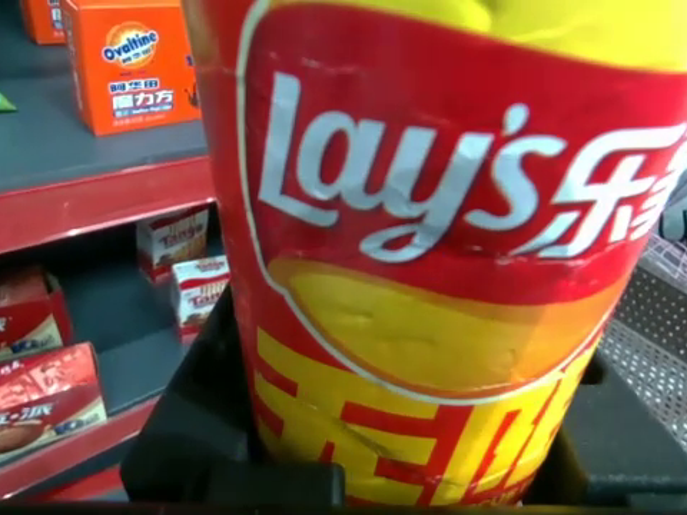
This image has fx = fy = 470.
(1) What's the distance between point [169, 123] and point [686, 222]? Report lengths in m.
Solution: Around 2.37 metres.
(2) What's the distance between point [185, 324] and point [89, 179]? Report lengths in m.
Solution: Around 0.42 metres.
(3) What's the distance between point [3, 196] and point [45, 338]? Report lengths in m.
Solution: Around 0.44 metres.
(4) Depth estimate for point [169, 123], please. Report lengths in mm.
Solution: Approximately 405 millimetres.
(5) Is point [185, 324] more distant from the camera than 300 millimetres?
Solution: Yes.
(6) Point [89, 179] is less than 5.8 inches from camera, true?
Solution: No.
